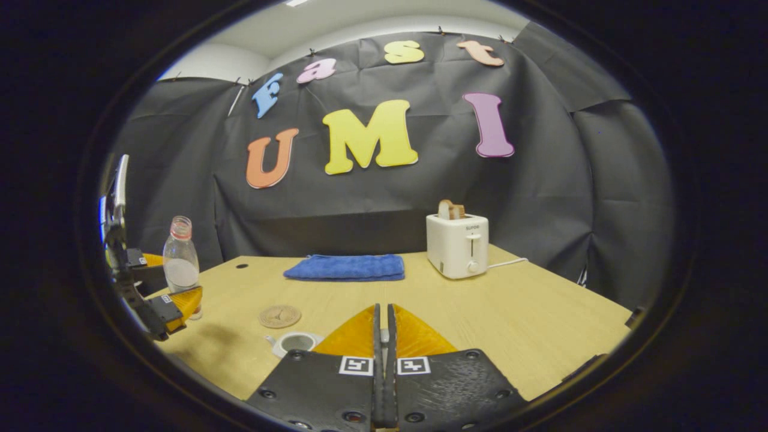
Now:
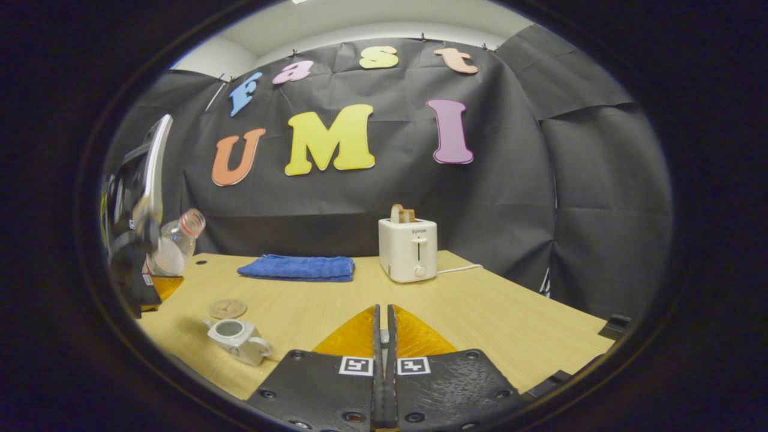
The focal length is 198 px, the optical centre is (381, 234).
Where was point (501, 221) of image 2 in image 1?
[543, 214]
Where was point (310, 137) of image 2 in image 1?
[348, 134]
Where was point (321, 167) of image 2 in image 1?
[363, 164]
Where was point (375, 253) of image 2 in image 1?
[423, 249]
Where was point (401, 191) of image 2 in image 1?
[446, 186]
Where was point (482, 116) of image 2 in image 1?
[517, 109]
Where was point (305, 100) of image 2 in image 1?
[336, 98]
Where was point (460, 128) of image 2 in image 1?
[499, 121]
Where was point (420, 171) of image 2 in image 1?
[464, 166]
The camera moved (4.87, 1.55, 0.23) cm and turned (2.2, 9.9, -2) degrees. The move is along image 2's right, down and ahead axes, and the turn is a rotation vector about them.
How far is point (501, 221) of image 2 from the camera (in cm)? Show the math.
Match in image 1: (543, 214)
Lens distortion: too large to triangulate
Depth ≈ 66.0 cm
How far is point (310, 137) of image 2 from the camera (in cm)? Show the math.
Match in image 1: (348, 134)
Lens distortion: too large to triangulate
Depth ≈ 66.0 cm
